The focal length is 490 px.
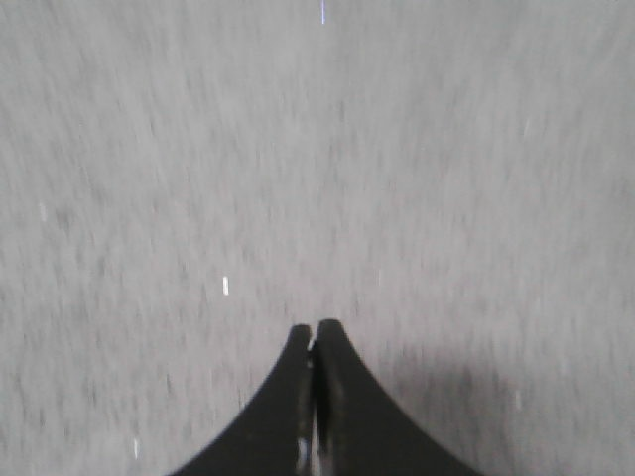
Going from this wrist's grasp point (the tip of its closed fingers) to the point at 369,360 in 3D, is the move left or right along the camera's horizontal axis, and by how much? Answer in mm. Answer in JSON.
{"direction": "right", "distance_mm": 24}

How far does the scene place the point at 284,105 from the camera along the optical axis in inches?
11.99

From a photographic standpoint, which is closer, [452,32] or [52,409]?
[52,409]

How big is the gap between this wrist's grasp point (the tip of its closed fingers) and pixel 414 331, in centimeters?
13.6

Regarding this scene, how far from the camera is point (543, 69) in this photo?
328 millimetres

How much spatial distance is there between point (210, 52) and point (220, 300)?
0.171 m

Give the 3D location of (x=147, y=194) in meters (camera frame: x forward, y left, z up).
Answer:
(0.271, 0.092, 0.018)

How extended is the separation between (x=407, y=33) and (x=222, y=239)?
19.6 cm

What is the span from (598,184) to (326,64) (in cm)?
18.1

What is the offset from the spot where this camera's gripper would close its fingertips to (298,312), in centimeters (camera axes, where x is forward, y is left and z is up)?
(12.7, 1.1, -1.1)

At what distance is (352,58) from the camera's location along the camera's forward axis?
32.5 cm

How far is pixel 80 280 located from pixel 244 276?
0.081 metres

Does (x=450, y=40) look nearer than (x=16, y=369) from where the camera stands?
No

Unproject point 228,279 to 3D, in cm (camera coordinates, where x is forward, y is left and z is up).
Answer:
(25.0, 4.4, -2.7)

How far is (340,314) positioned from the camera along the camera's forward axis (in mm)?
245

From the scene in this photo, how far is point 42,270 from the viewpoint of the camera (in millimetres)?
248

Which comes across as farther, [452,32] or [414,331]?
[452,32]

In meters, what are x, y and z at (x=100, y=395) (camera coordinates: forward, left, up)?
(0.223, 0.096, -0.076)

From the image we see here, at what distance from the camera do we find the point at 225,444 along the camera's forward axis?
0.067 meters

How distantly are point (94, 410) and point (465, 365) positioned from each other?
0.172m

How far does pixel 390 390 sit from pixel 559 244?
0.409 ft

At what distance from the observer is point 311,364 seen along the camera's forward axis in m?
0.093

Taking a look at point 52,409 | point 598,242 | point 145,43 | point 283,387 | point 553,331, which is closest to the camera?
point 283,387

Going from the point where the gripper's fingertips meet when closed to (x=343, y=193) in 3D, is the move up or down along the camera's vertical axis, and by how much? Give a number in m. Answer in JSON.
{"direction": "up", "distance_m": 0.050}

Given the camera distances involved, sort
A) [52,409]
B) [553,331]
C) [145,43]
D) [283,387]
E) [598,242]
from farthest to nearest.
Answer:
[145,43]
[598,242]
[553,331]
[52,409]
[283,387]

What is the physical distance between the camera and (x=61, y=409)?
219 millimetres

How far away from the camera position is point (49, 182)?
0.272 metres
